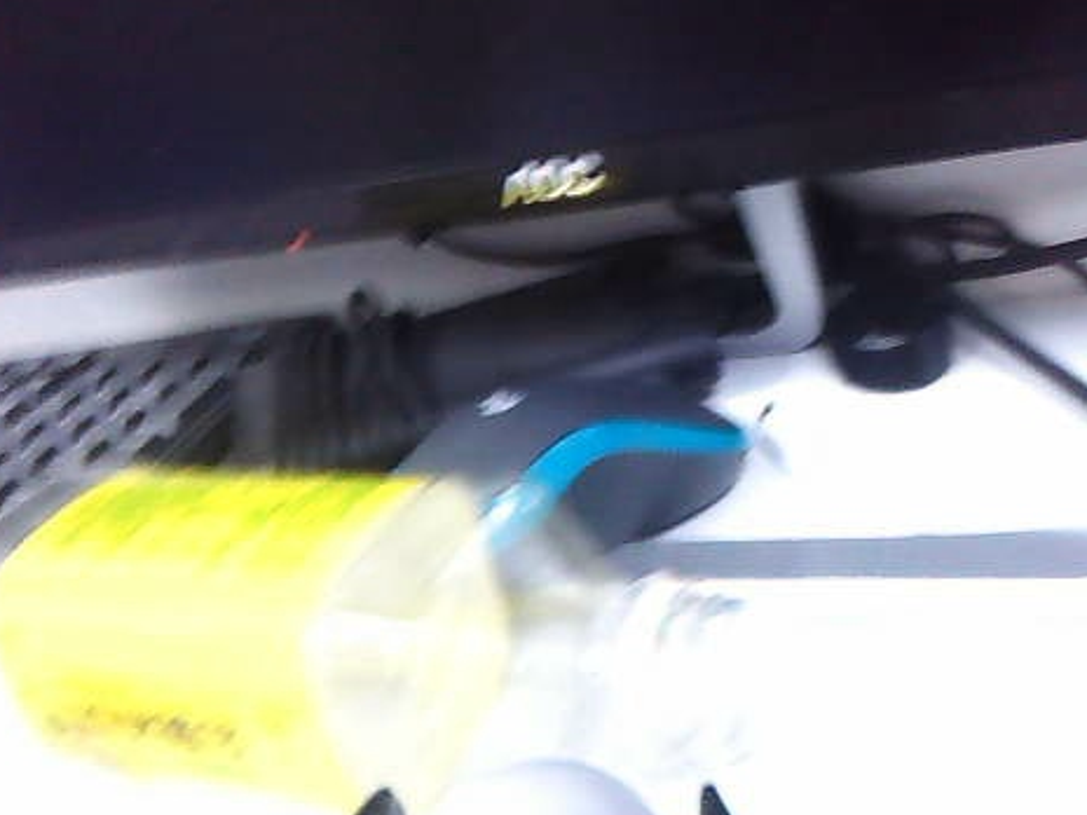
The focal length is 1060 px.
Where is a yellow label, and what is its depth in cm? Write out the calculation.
Location: (155, 607)
Edges: (172, 771), (216, 475)
Span in pixels = sqrt((216 - 172)^2 + (771 - 475)^2) = 299 px
Physical span: about 6.0 cm
Distance = focal length * physical span / span in pixels = 1060 * 6.0 / 299 = 21.3 cm
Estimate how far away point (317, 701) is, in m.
0.18
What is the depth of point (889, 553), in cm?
24.0
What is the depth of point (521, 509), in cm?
23.3
